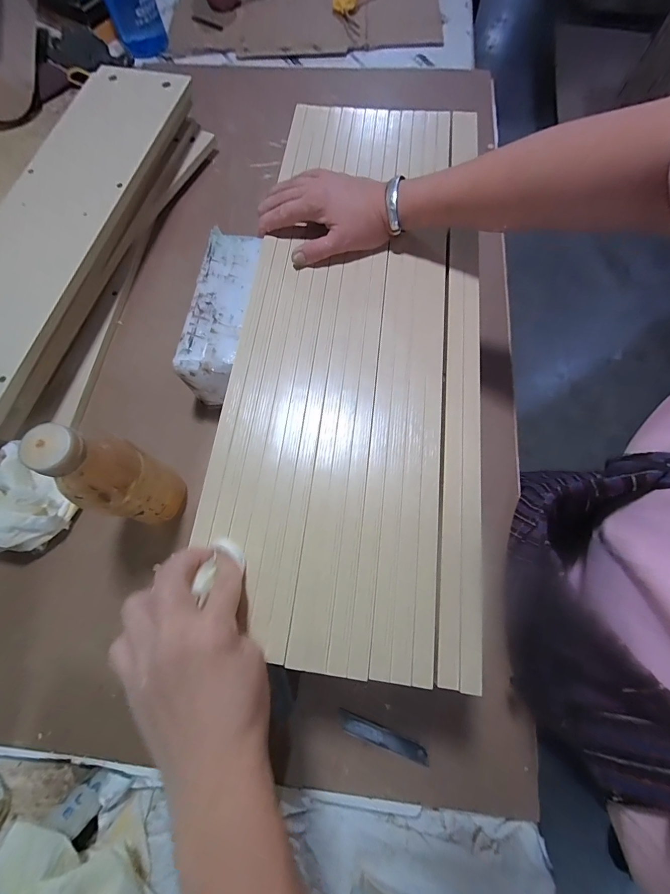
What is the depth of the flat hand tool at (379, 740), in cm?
37.6
